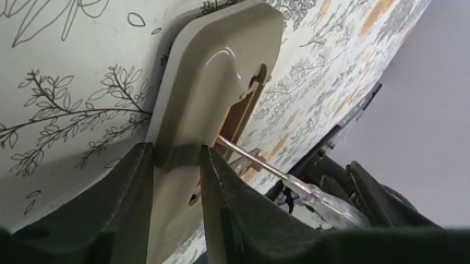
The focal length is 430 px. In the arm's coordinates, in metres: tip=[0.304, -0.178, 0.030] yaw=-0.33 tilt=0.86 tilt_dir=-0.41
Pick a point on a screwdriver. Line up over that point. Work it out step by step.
Screwdriver: at (335, 210)
Where the gripper would land: (176, 153)
Offset right in the picture ≈ 0.067 m
Offset up in the picture ≈ -0.089 m
Picture right, in the arm's axes = (cos(yaw), sin(yaw)) = (cos(-0.33), sin(-0.33)) = (0.946, -0.324)
Picture up, in the arm's axes = (-sin(yaw), cos(yaw)) = (0.324, 0.946)
Move = offset right * picture right + offset up * picture up = 0.067 * (0.946, -0.324) + (-0.089) * (0.324, 0.946) = (0.035, -0.106) m
Goal = tip + move = (0.304, -0.178) + (0.035, -0.106) = (0.339, -0.284) m
Distance to move = sqrt(0.035^2 + (-0.106)^2) = 0.112 m
Lined up to begin with (within 0.02 m)? 0.112 >= 0.02, so no
